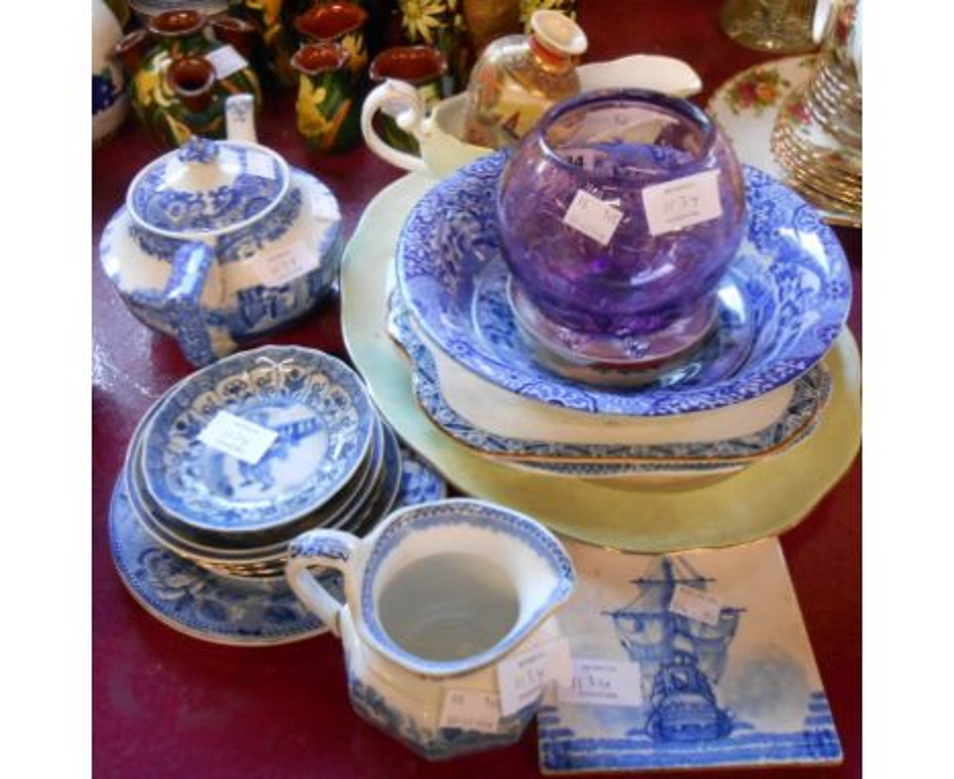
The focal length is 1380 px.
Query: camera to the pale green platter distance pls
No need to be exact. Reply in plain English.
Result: The pale green platter appears at a camera distance of 0.71 metres.
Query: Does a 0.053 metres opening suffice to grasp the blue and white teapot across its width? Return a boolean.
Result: False
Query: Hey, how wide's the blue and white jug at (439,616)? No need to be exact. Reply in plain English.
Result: The breadth of the blue and white jug at (439,616) is about 0.12 metres.
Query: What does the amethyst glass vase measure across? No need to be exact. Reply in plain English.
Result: Edge to edge, the amethyst glass vase spans 0.13 metres.
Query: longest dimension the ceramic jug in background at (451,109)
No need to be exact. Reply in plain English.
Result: Lengthwise, the ceramic jug in background at (451,109) comes in at around 0.21 metres.
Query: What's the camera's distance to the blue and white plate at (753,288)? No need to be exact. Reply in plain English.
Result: From where the picture was taken, the blue and white plate at (753,288) is about 0.75 metres away.
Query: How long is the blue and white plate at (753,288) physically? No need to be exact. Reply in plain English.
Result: Along its longest axis, the blue and white plate at (753,288) measures 0.24 metres.
